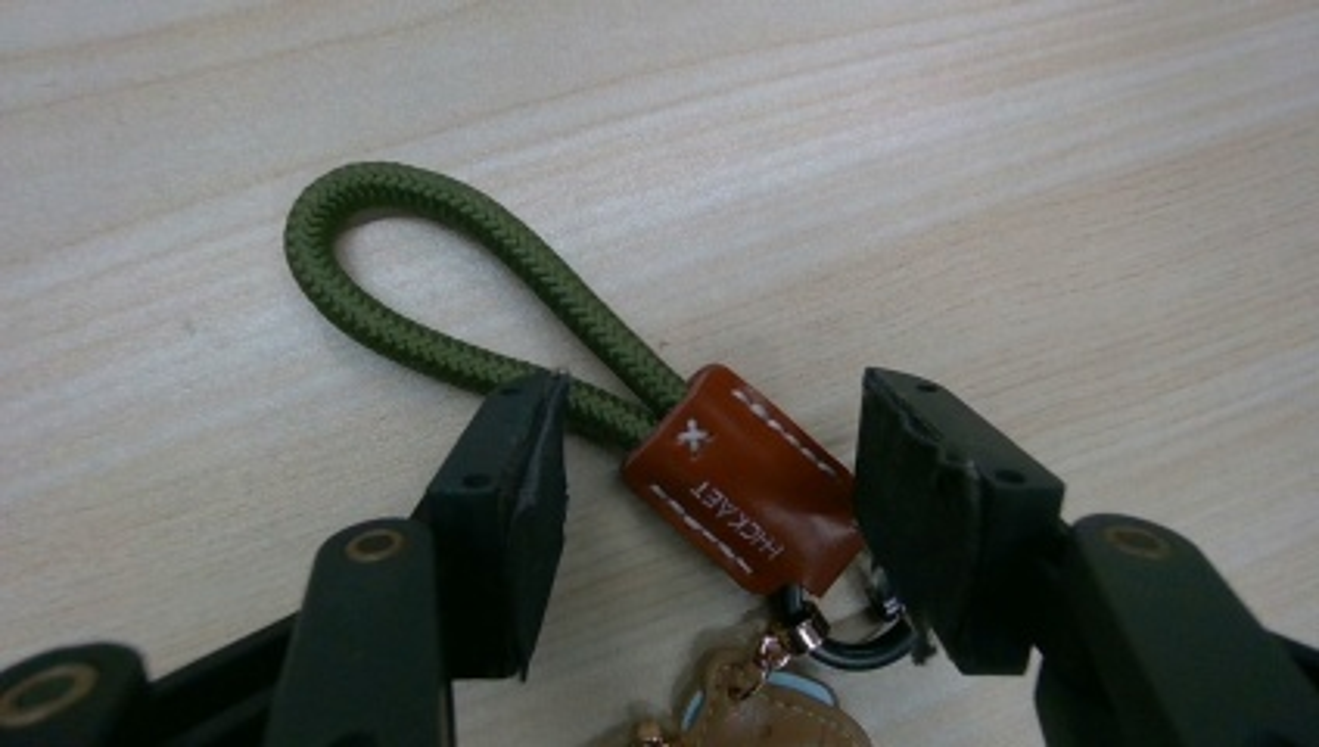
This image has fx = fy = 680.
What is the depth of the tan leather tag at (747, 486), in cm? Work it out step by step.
True size ≈ 3.8 cm
Edges: (668, 418), (842, 568)
Size in the image = √((842 - 668)² + (568 - 418)²) = 230 px
Depth = focal length · true size / size in the image = 680 · 3.8 / 230 = 11.2 cm
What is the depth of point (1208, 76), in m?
0.136
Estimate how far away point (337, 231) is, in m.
0.112
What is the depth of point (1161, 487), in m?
0.131
